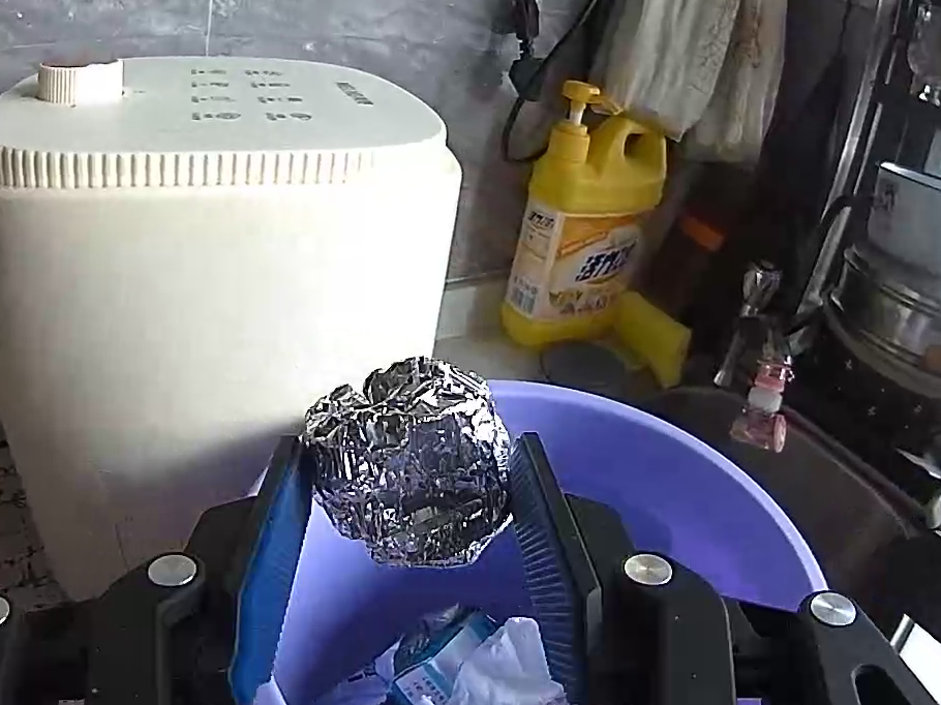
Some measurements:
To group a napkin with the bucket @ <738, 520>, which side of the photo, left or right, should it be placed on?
right
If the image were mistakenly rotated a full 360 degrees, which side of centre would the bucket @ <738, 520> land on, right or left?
right
